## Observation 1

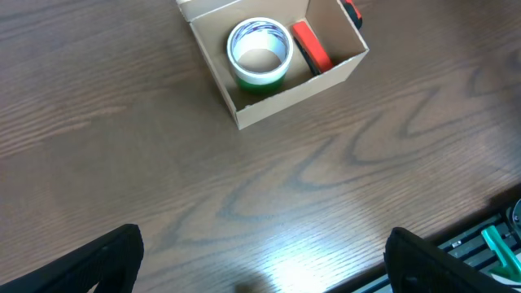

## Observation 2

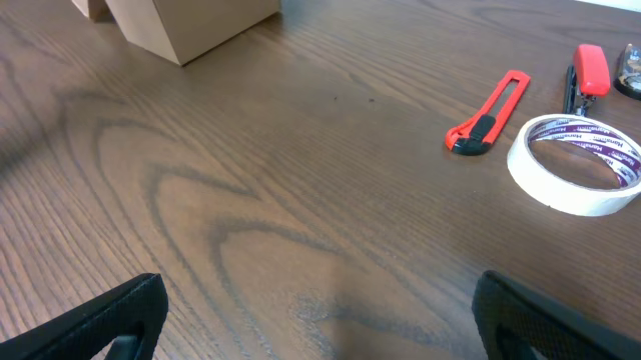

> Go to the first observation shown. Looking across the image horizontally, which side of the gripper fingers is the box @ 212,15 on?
left
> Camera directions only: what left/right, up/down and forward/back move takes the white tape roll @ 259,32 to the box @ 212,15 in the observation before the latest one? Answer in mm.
61 millimeters to the left, 5 millimeters up and 41 millimeters back
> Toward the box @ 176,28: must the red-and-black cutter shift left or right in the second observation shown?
left
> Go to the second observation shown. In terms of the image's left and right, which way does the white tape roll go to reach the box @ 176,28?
left
